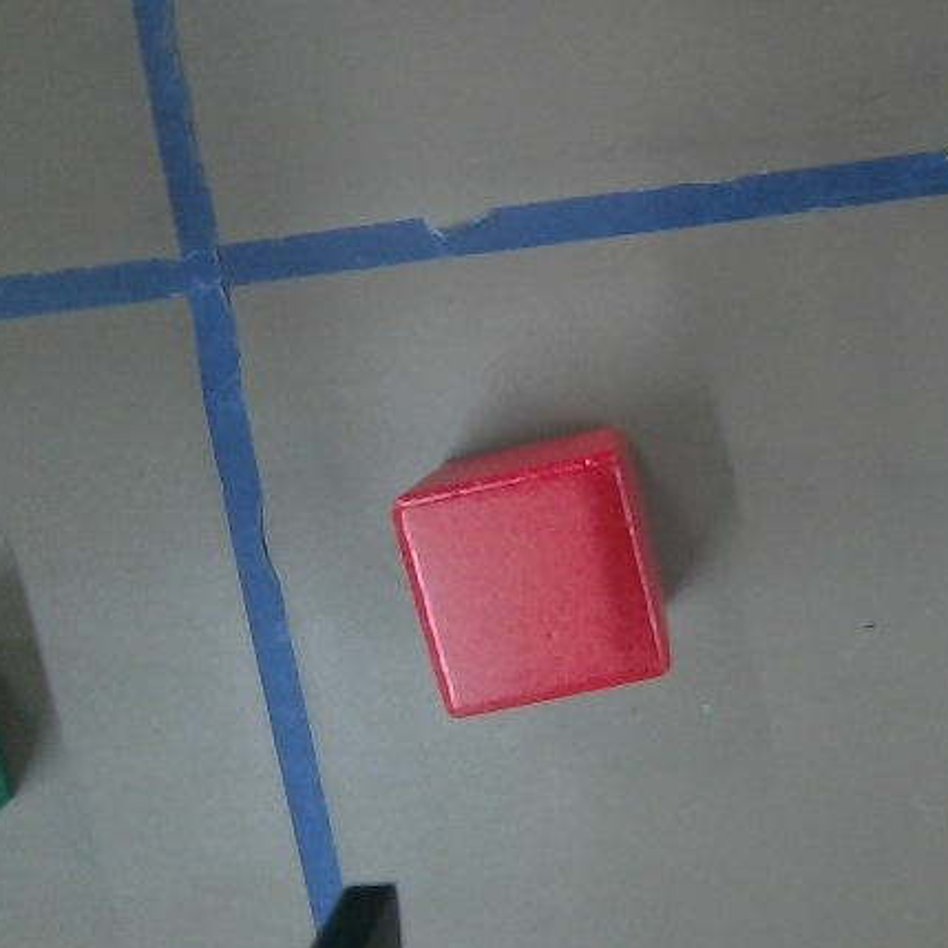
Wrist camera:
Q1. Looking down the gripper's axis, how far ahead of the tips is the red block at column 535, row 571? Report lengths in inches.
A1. 2.0 inches.

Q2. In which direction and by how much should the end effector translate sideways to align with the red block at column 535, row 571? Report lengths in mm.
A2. 31 millimetres left.

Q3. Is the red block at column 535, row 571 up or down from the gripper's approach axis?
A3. Up.

